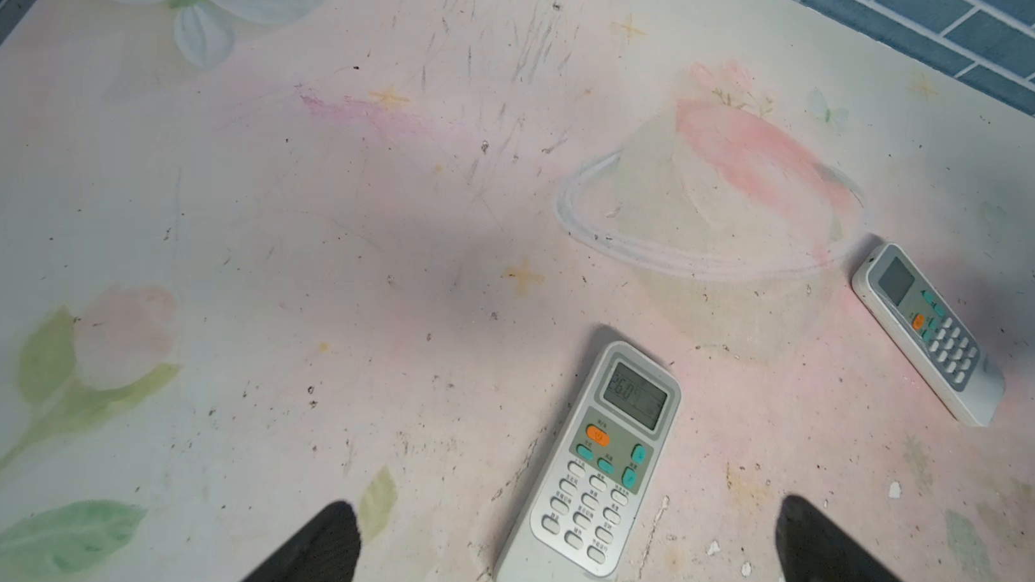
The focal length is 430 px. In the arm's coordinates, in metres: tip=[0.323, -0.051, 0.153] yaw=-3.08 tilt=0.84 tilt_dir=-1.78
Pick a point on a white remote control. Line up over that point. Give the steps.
White remote control: pixel (899, 296)
Where the gripper would land: (475, 468)
Gap right in the picture ≈ 0.311 m
Gap up in the picture ≈ 0.107 m
Picture right, in the arm's axes = (cos(yaw), sin(yaw)) = (cos(-3.08), sin(-3.08)) = (-0.998, -0.062)
Picture up, in the arm's axes = (-sin(yaw), cos(yaw)) = (0.062, -0.998)
Move = gap right × picture right + gap up × picture up = 0.311 × (-0.998, -0.062) + 0.107 × (0.062, -0.998) = (-0.304, -0.126) m
New position = tip + move = (0.323, -0.051) + (-0.304, -0.126) = (0.019, -0.177) m
Length of the move = √((-0.304)² + (-0.126)²) = 0.329 m
Lined up already (within 0.02 m)? 0.329 ≥ 0.02, so no
